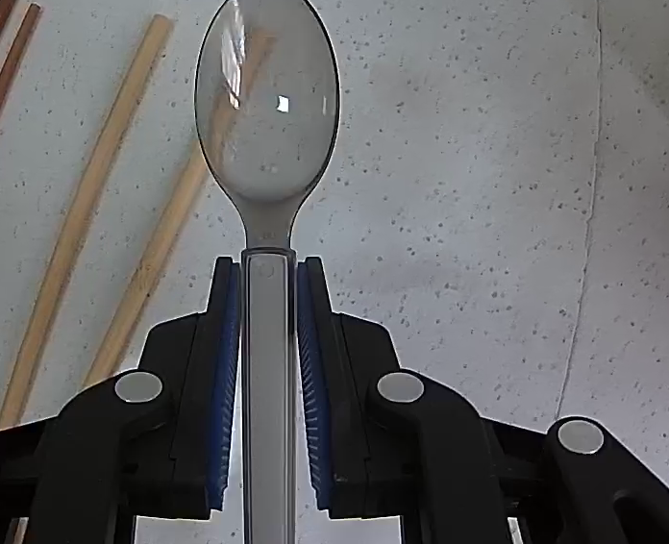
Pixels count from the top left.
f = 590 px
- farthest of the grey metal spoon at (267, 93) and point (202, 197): point (202, 197)
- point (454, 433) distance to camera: 7.6 cm
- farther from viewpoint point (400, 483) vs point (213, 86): point (213, 86)
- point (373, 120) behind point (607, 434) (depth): 11.7 cm
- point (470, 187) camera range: 18.6 cm
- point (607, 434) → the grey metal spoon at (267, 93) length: 9.5 cm
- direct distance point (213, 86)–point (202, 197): 7.7 cm
